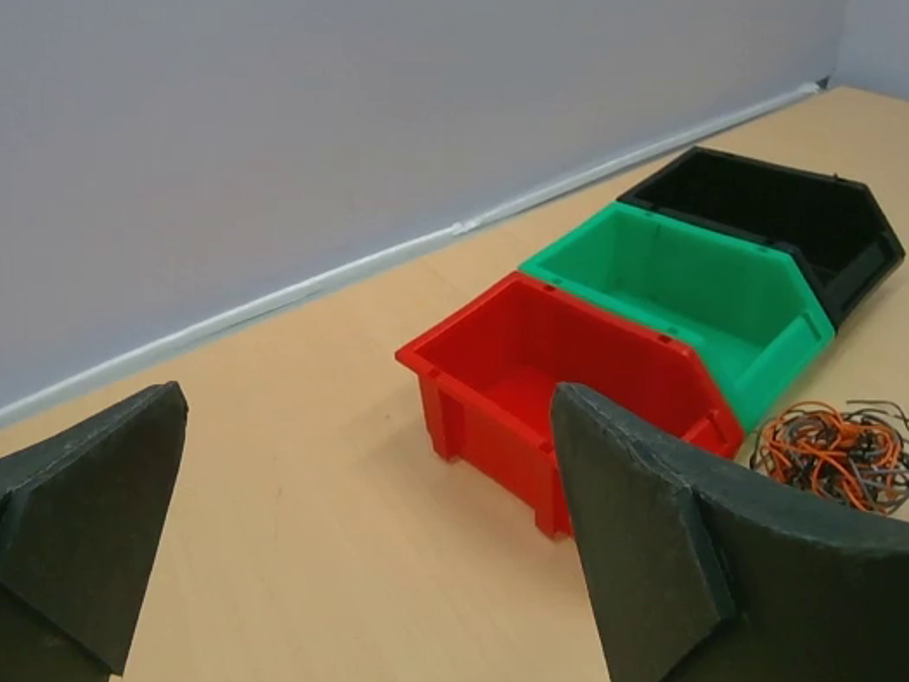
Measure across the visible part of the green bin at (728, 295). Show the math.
Physical size ≈ 17.9 cm
Edges: (594, 218), (804, 367)
Apparent size = √((804 - 594)² + (367 - 218)²) = 257 px
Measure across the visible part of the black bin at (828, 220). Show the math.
Physical size ≈ 18.1 cm
Edges: (681, 156), (886, 276)
Apparent size = √((886 - 681)² + (276 - 156)²) = 238 px
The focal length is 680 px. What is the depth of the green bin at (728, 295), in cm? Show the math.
Depth = focal length · physical size / apparent size = 680 · 17.9 / 257 = 47.4 cm
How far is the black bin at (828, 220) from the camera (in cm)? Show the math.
Depth = focal length · physical size / apparent size = 680 · 18.1 / 238 = 51.7 cm
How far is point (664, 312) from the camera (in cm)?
54.3
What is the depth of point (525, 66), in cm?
66.0
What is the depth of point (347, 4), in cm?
55.4
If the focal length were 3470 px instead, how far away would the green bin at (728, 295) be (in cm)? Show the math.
Depth = focal length · physical size / apparent size = 3470 · 17.9 / 257 = 241.7 cm
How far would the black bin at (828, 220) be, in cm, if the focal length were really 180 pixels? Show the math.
Depth = focal length · physical size / apparent size = 180 · 18.1 / 238 = 13.7 cm
